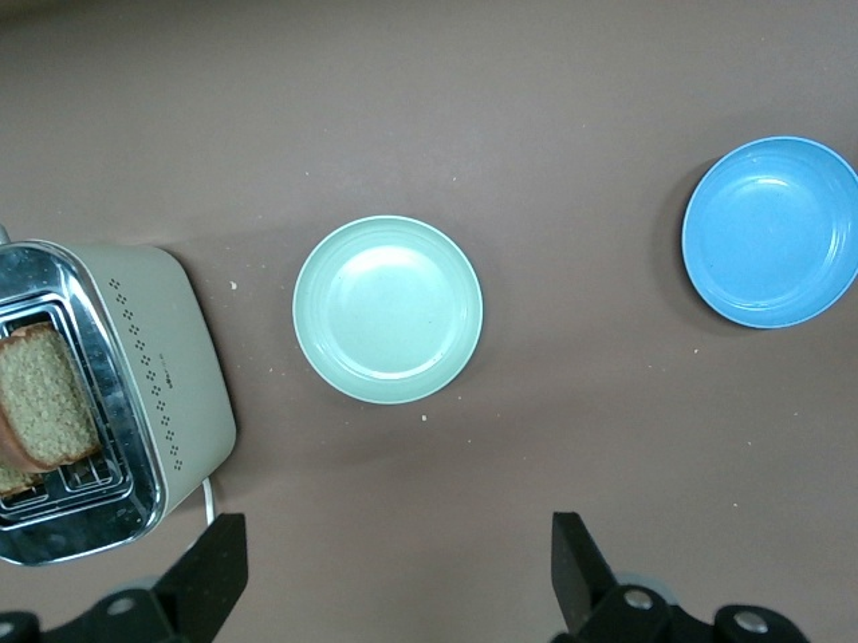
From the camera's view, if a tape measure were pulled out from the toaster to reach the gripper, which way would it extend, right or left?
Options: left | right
right
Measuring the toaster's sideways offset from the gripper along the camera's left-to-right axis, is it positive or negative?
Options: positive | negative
negative
